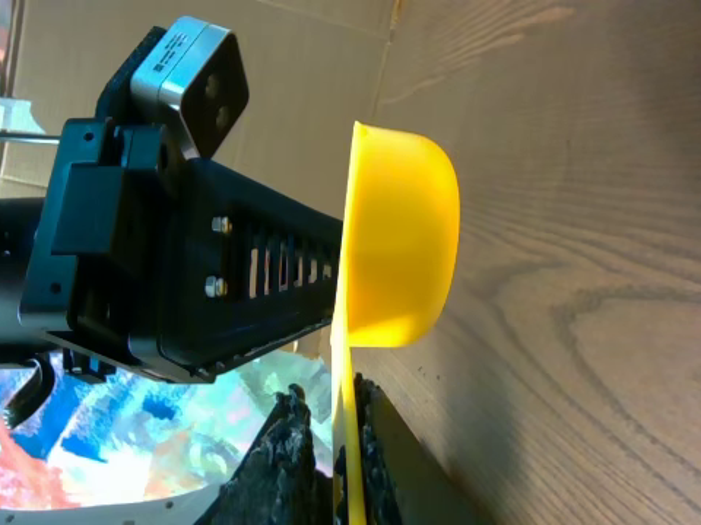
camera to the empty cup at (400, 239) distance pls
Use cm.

12.2 cm.

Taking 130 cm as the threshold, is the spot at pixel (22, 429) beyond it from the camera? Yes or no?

No.

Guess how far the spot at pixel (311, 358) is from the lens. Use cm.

91.1 cm.

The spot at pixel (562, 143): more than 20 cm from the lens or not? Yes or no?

Yes.

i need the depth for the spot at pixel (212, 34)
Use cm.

17.7 cm.

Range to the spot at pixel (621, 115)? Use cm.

29.4 cm.

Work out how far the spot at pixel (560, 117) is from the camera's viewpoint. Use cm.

34.9 cm.

